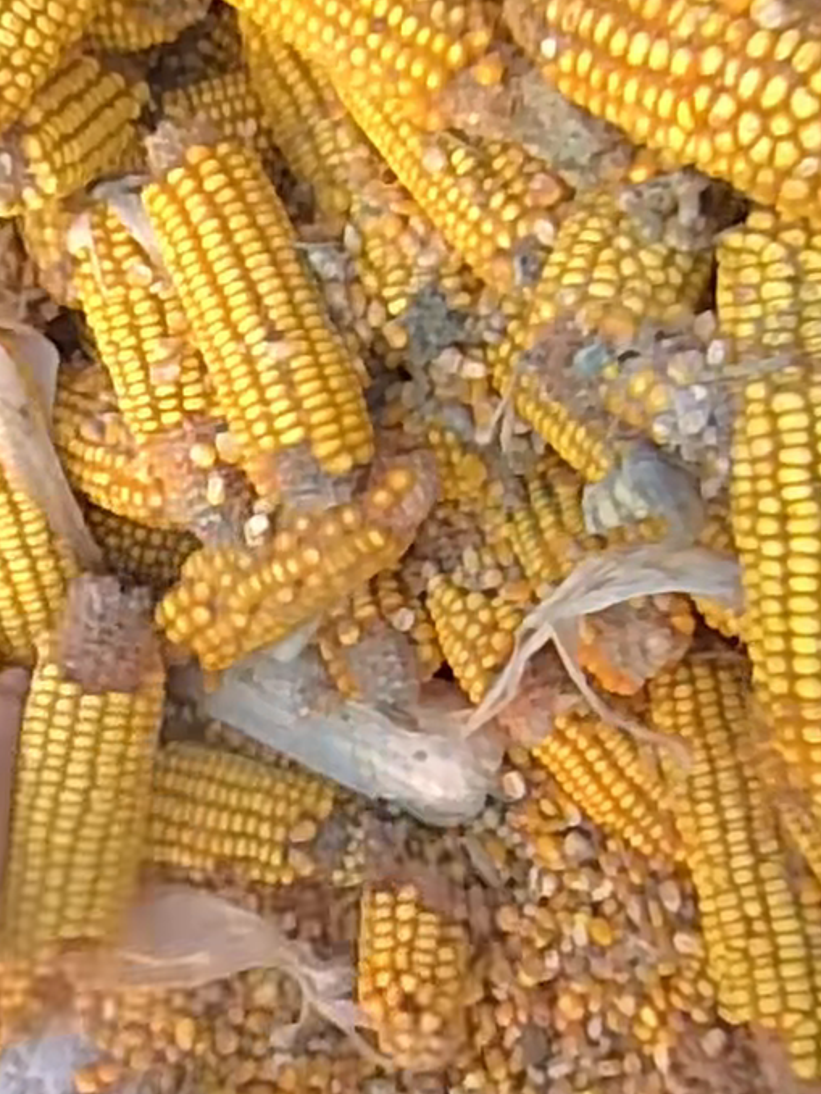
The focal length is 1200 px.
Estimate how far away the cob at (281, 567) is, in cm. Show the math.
Opposite edges: (156, 626), (439, 483)
True span ~ 12.6 cm
Span in pixels = sqrt((439 - 156)**2 + (626 - 483)**2) = 317 px
Distance from the camera = focal length * true span / span in pixels = 1200 * 12.6 / 317 = 47.7 cm
